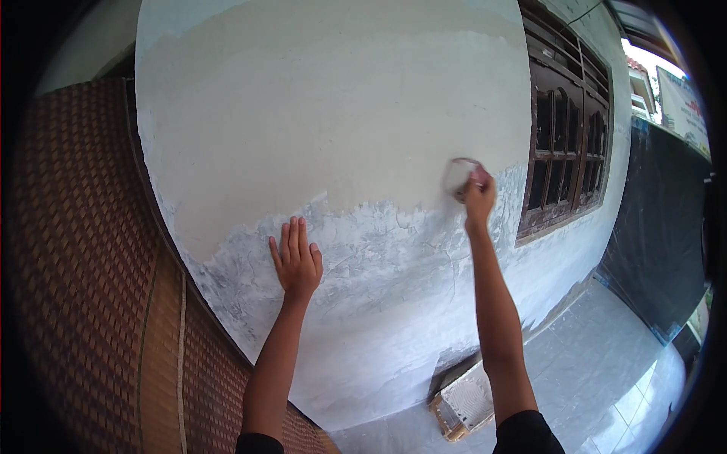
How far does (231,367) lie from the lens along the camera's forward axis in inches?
21.35

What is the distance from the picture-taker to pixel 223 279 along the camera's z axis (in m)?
0.43

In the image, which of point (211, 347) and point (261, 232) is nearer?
point (261, 232)

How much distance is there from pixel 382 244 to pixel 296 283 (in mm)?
200

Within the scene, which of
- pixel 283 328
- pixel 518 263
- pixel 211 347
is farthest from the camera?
pixel 518 263

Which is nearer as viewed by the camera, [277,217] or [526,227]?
[277,217]

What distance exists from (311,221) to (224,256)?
0.20 metres

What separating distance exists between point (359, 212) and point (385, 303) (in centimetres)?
28.2

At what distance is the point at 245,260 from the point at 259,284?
67mm

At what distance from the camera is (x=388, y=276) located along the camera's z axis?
555 millimetres

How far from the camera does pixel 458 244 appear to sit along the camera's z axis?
58.0 centimetres

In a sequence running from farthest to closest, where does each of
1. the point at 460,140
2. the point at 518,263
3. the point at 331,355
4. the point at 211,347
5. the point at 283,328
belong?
the point at 518,263
the point at 331,355
the point at 211,347
the point at 460,140
the point at 283,328

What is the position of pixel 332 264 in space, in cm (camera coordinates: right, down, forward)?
(-6.5, 6.8, 49.3)

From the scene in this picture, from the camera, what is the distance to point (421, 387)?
1.03m

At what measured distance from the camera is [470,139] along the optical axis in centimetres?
44.4

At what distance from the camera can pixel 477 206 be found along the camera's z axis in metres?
0.40

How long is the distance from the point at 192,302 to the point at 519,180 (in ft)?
3.19

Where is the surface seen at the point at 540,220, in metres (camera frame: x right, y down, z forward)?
(0.703, -0.050, 0.724)

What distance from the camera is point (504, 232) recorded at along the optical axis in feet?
2.03

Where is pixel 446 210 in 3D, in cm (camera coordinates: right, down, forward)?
(19.6, -5.1, 51.8)

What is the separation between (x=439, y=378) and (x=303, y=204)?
1218 millimetres

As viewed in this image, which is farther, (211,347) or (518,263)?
(518,263)

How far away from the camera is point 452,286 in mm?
651
